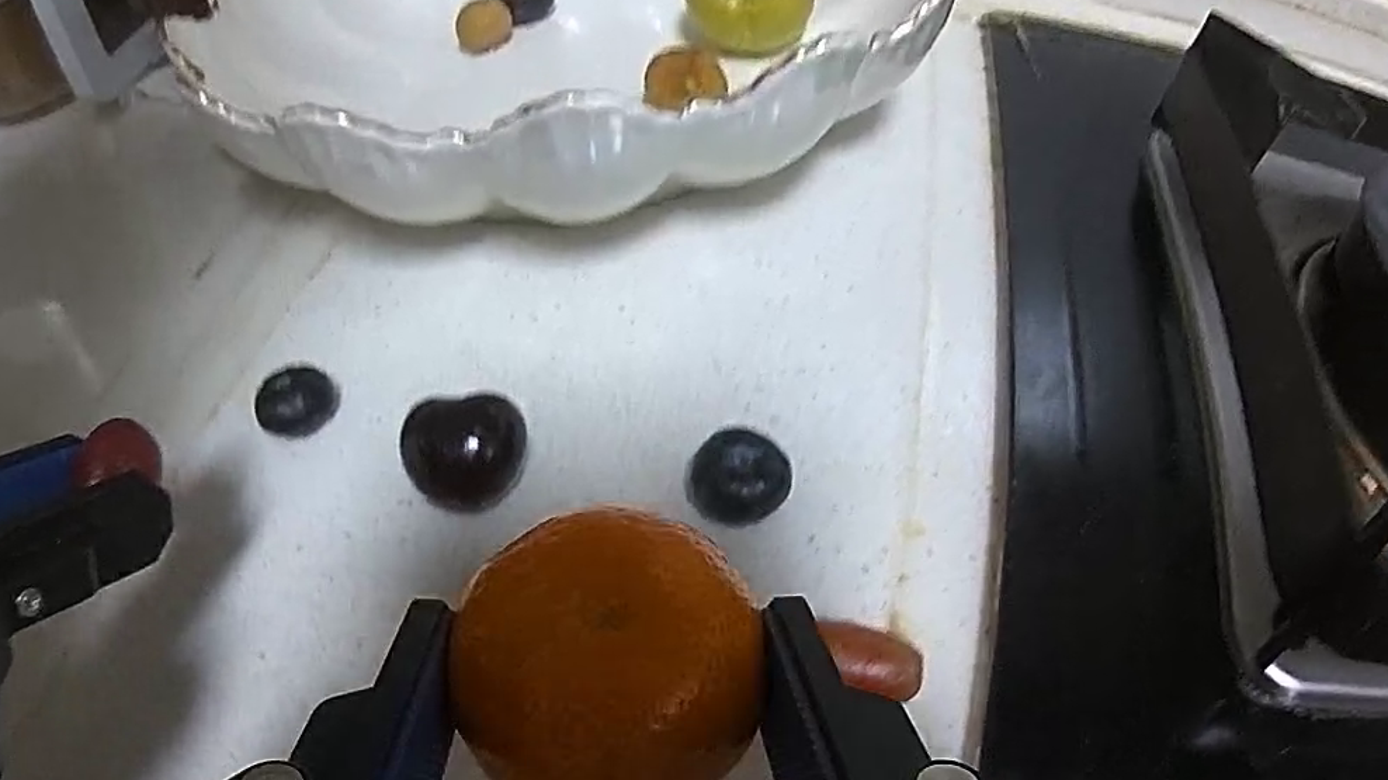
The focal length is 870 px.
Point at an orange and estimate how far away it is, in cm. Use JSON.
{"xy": [607, 665], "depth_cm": 10.1}
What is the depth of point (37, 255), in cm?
30.8
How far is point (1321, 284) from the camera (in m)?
0.193
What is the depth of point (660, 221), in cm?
26.2
